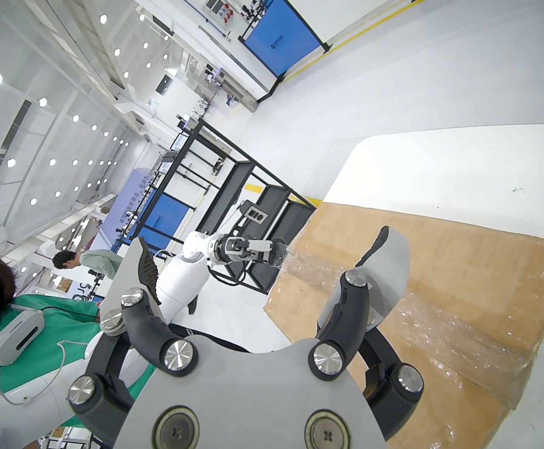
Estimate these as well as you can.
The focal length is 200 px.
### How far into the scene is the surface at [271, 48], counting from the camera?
3.60 meters

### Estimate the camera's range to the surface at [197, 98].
5.18 meters

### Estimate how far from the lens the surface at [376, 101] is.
1.66 meters

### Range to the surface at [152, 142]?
5.29 meters

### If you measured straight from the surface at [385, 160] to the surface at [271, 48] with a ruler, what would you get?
4.30 meters

